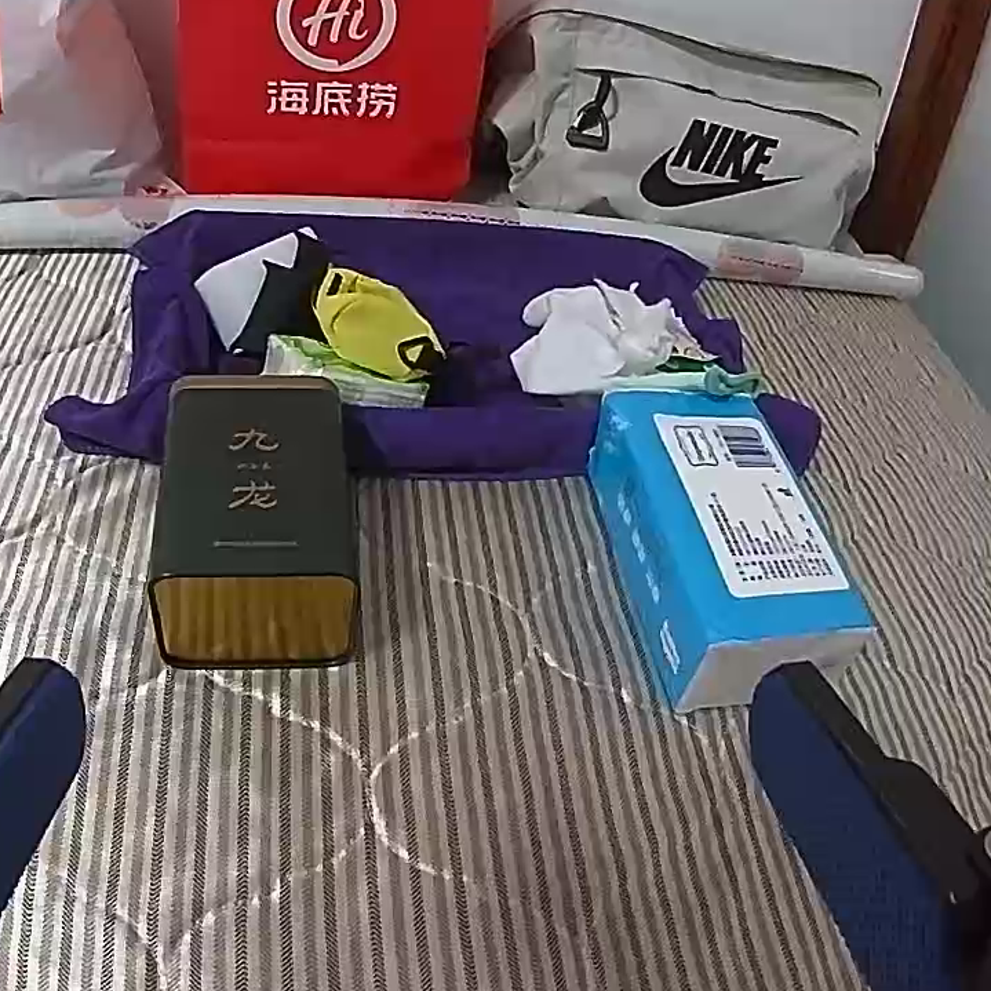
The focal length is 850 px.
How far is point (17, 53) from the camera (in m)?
0.47
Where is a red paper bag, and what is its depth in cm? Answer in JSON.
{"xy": [336, 28], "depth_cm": 55.7}
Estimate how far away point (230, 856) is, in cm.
28.0
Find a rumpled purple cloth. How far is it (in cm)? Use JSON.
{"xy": [474, 290], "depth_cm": 57.6}
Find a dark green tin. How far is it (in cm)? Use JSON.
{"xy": [257, 531], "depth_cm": 31.9}
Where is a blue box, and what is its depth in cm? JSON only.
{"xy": [722, 538], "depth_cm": 35.0}
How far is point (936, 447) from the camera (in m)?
0.53
